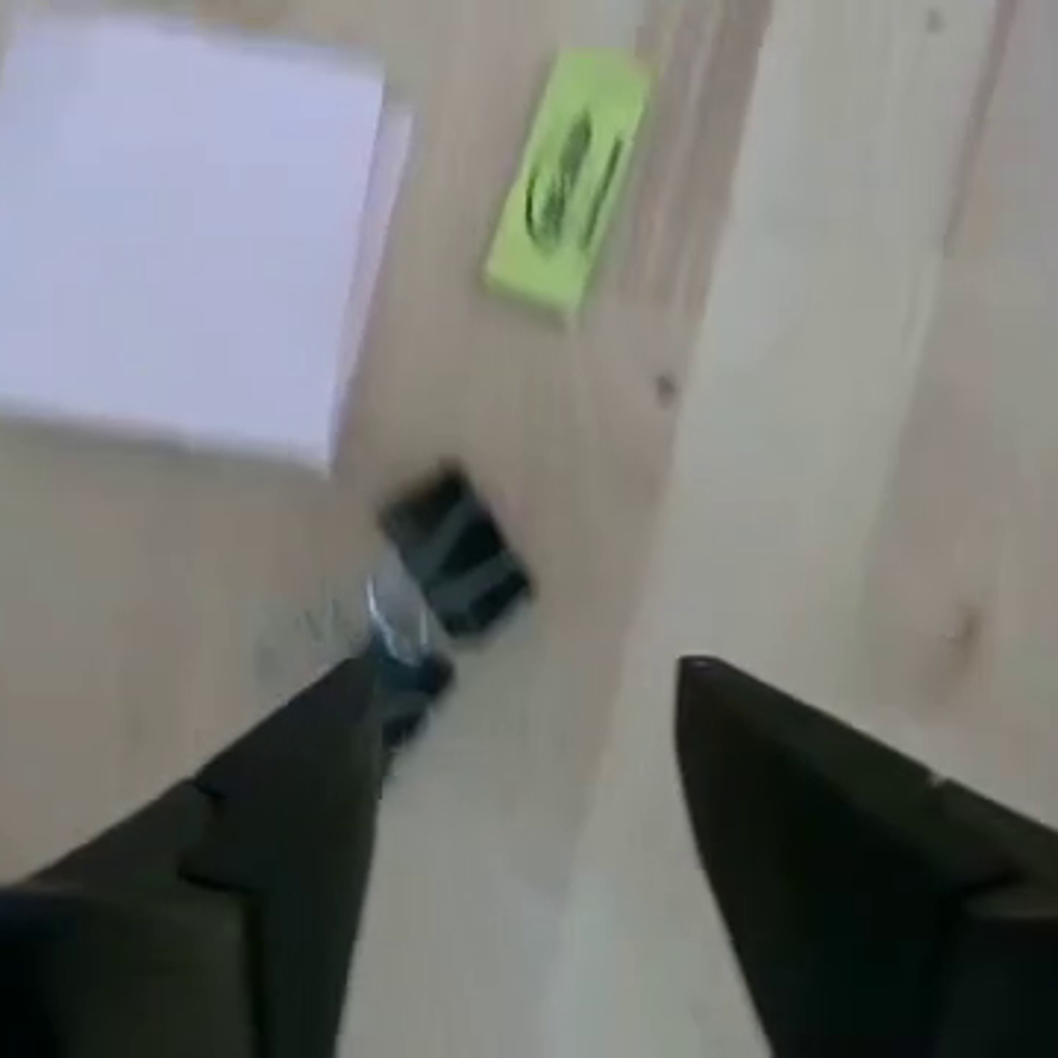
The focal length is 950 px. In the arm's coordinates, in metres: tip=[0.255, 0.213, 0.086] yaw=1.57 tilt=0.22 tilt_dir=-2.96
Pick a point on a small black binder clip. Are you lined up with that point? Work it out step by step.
Small black binder clip: pixel (445, 574)
Going straight down, the gripper lands at: (501, 562)
Error right in the image ≈ -0.011 m
Error up in the image ≈ -0.002 m
Image right, in the arm's axes = (cos(yaw), sin(yaw)) = (cos(1.57), sin(1.57)) = (0.001, 1.000)
Image up, in the arm's axes = (-sin(yaw), cos(yaw)) = (-1.000, 0.001)
Move = error right × image right + error up × image up = -0.011 × (0.001, 1.000) + (-0.002) × (-1.000, 0.001) = (0.002, -0.011) m
Goal = tip + move = (0.255, 0.213) + (0.002, -0.011) = (0.257, 0.202) m
Distance to move = √(0.002² + (-0.011)²) = 0.011 m
Lined up (within 0.02 m)? 0.011 < 0.02, so yes
